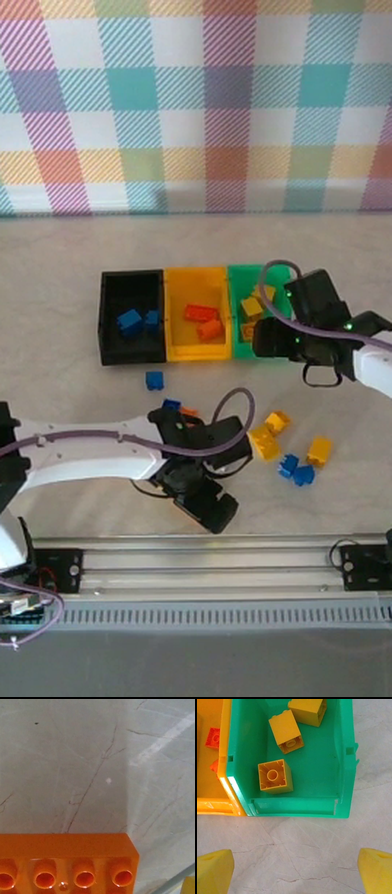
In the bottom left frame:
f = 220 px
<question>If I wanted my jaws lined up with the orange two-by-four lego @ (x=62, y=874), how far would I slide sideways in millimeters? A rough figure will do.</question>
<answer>left: 7 millimeters</answer>
